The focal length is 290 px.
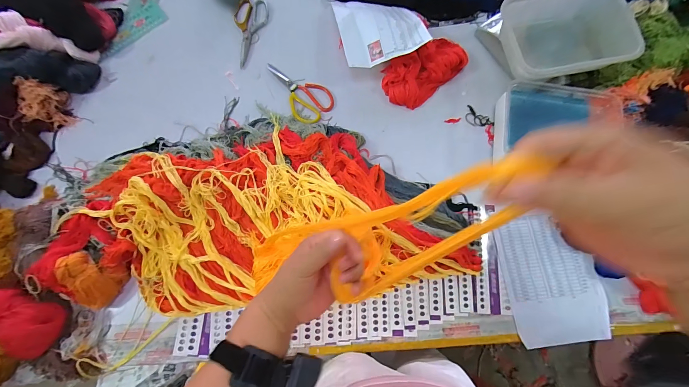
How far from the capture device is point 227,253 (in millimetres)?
618

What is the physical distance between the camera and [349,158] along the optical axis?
2.248ft

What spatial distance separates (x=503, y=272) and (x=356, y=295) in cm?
49.4

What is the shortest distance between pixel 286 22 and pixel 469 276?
0.811 m

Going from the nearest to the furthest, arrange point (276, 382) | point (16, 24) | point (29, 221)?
point (276, 382) < point (29, 221) < point (16, 24)

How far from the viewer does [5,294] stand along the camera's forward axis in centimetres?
55.3

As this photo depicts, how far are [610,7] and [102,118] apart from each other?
1.270 metres

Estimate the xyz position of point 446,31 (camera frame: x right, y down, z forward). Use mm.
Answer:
(279, -444, 806)

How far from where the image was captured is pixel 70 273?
1.837 ft

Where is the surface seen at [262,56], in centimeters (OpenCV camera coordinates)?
(-22.1, -37.0, 79.1)

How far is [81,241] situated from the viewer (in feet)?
1.992

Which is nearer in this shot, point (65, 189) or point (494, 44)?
point (65, 189)

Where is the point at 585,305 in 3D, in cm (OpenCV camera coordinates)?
(52.9, 24.6, 64.8)

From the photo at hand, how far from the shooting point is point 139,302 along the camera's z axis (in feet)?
2.065

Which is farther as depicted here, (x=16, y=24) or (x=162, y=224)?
(x=16, y=24)

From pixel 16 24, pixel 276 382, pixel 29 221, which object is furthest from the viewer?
pixel 16 24

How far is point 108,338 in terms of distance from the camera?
0.625 metres

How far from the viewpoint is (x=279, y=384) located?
28.9cm

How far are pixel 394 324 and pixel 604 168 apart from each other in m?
0.558

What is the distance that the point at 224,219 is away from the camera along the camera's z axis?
61.8cm

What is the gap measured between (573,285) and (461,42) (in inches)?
26.17

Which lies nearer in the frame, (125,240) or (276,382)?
(276,382)

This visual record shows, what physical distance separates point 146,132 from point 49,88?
0.748 ft
